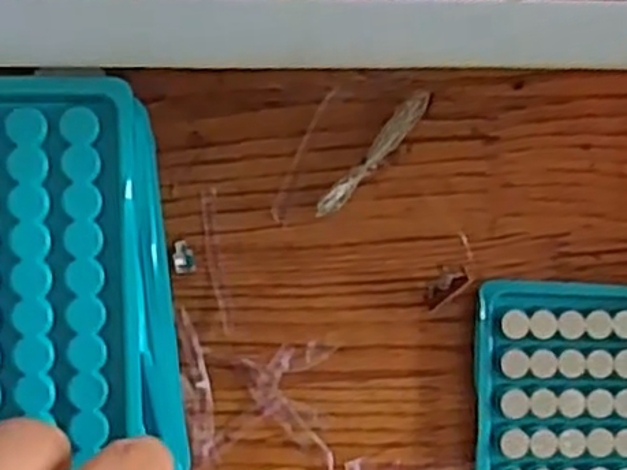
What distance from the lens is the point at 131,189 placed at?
11.34 inches

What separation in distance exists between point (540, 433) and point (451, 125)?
13.0cm

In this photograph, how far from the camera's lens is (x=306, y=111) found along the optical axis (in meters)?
0.375

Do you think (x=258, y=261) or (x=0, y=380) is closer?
(x=0, y=380)

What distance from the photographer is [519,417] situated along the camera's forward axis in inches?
14.14

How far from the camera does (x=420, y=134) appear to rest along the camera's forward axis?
380 millimetres

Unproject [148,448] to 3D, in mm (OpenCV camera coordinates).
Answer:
(-37, 48, 206)

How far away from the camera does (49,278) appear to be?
283 millimetres

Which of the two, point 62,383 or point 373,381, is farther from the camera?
point 373,381

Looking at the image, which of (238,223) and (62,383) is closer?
(62,383)

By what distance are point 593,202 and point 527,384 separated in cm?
8.4

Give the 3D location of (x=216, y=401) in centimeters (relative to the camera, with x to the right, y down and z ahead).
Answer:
(-3.8, 6.5, 36.0)

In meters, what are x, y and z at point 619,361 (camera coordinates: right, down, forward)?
(0.122, 0.051, 0.364)

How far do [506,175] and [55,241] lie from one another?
0.617 feet

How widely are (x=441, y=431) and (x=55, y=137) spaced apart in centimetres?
18.9

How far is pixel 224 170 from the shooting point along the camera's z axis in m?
0.371

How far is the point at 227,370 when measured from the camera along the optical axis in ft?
1.189

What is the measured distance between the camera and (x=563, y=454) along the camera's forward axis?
1.175ft

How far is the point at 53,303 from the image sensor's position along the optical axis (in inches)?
11.13

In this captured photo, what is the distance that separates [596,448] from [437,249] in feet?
0.332

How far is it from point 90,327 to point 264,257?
10.1 cm
